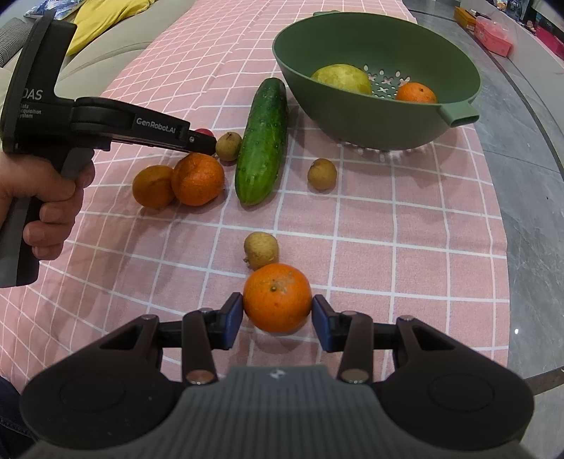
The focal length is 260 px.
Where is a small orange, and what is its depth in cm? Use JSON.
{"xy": [277, 292], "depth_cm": 13.2}
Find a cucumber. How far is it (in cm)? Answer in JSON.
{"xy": [263, 145], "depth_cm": 20.6}
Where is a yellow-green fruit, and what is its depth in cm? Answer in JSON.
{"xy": [347, 77], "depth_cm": 19.1}
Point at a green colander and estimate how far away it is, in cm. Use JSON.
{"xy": [396, 51], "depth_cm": 24.0}
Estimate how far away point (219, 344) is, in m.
0.098
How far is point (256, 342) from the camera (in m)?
0.178
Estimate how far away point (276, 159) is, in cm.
21.1
